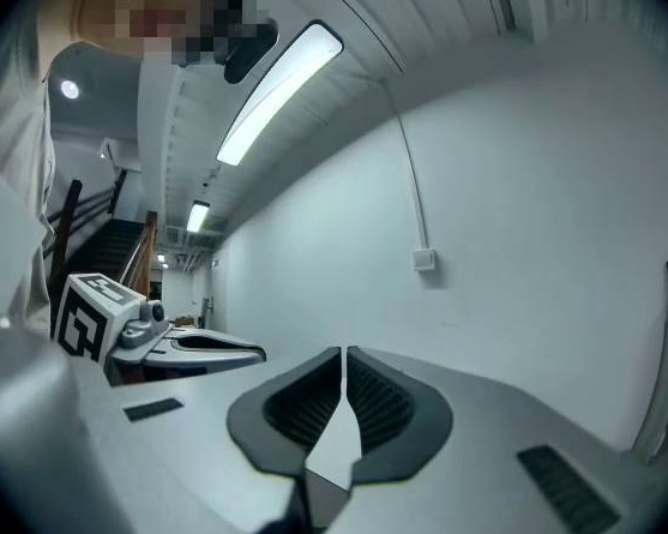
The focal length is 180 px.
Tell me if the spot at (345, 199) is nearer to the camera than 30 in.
No.
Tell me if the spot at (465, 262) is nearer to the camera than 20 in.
No.
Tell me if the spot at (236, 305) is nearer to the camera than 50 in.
No.
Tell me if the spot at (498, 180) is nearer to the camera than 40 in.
Yes.
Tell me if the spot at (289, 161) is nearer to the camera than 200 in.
Yes.
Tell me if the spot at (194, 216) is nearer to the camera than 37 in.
No.
